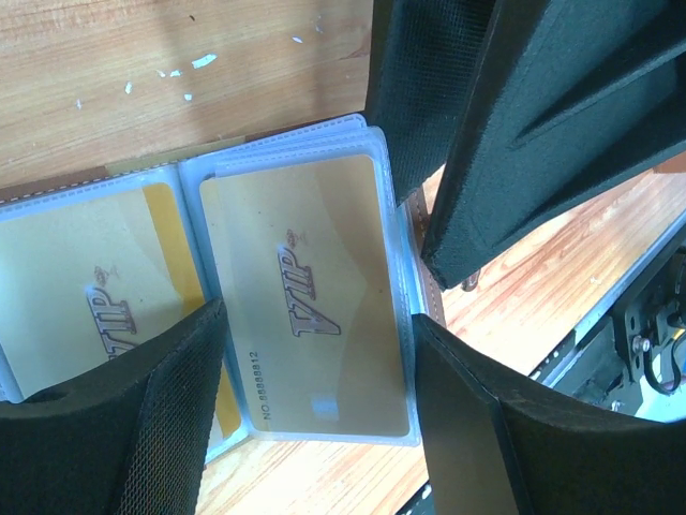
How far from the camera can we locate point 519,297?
0.887ft

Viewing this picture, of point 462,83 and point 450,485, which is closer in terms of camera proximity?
point 450,485

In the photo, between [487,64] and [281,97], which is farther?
[281,97]

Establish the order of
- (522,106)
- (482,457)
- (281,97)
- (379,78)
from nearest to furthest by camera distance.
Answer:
(482,457)
(522,106)
(379,78)
(281,97)

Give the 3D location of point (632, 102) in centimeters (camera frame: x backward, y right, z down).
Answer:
(-11.2, 6.9, -3.7)

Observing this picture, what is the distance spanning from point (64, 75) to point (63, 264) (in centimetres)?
5.3

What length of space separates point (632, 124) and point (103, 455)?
0.427ft

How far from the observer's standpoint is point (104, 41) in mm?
129

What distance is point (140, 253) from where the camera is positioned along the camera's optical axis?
5.04 inches

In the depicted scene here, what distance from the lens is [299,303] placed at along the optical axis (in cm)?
13.9

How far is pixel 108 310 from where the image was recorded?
123mm

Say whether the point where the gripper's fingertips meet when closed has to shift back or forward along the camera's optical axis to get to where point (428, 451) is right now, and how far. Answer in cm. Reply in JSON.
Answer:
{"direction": "back", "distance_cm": 3.4}

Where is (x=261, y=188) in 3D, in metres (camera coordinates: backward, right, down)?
(-0.133, -0.024, -0.020)

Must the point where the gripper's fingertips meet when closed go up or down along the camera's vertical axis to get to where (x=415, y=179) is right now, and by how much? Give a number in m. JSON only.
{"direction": "up", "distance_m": 0.044}

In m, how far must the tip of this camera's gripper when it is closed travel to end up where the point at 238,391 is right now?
0.037

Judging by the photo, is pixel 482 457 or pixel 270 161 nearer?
pixel 482 457

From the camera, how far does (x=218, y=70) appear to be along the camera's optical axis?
15.1cm

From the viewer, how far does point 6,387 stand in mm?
110

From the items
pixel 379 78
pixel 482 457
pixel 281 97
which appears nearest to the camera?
pixel 482 457

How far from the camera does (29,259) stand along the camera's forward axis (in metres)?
0.111

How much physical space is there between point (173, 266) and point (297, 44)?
0.094m

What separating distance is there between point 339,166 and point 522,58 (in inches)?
2.03

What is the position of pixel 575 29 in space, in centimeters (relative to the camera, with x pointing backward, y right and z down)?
(-9.6, 4.7, -4.6)

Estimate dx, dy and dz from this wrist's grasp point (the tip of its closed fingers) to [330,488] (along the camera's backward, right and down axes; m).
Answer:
(-0.046, 0.002, 0.078)

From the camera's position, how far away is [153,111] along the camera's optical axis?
0.139m

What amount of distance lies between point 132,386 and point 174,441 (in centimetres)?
1.5

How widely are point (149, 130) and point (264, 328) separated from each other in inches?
2.77
